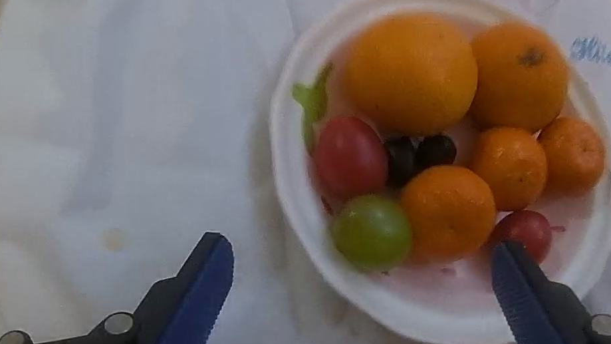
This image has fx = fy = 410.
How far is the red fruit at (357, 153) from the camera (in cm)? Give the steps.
True size: about 3.1 cm
Edge pixels: (315, 164), (383, 148)
Apparent size = sqrt((383 - 315)^2 + (164 - 148)^2) = 70 px
Depth = focal length * true size / apparent size = 410 * 3.1 / 70 = 18.2 cm
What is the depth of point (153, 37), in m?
0.180
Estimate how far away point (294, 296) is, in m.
0.168
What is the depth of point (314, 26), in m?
0.201
